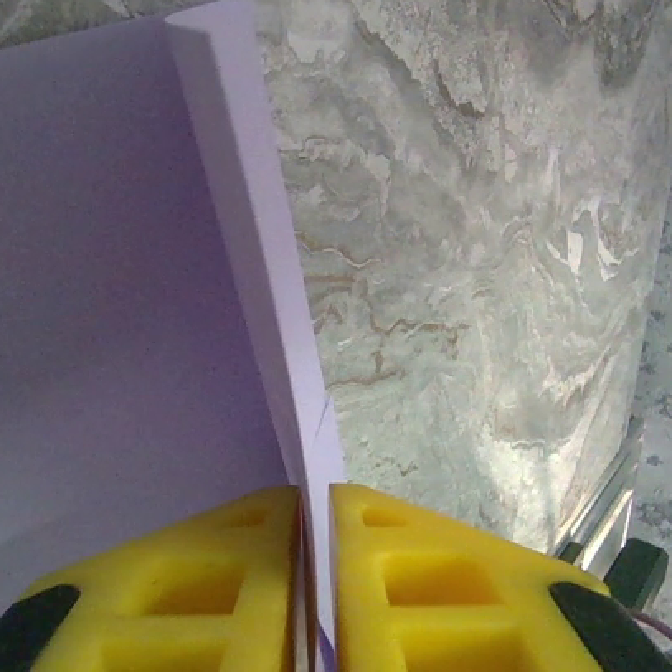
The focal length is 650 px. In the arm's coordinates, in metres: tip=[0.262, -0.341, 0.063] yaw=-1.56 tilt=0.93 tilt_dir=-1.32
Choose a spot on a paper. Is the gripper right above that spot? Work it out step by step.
Paper: pixel (14, 293)
Spot straight below the gripper: (125, 433)
Error right in the picture ≈ -0.018 m
Error up in the picture ≈ 0.030 m
Picture right, in the arm's axes = (cos(yaw), sin(yaw)) = (cos(-1.56), sin(-1.56)) = (0.011, -1.000)
Picture up, in the arm's axes = (-sin(yaw), cos(yaw)) = (1.000, 0.011)
Move = error right · picture right + error up · picture up = -0.018 · (0.011, -1.000) + 0.030 · (1.000, 0.011) = (0.030, 0.018) m
Target = tip + move = (0.262, -0.341) + (0.030, 0.018) = (0.292, -0.323) m
Length of the move = √(0.030² + 0.018²) = 0.035 m
Lined up (within 0.02 m)? 0.035 ≥ 0.02, so no
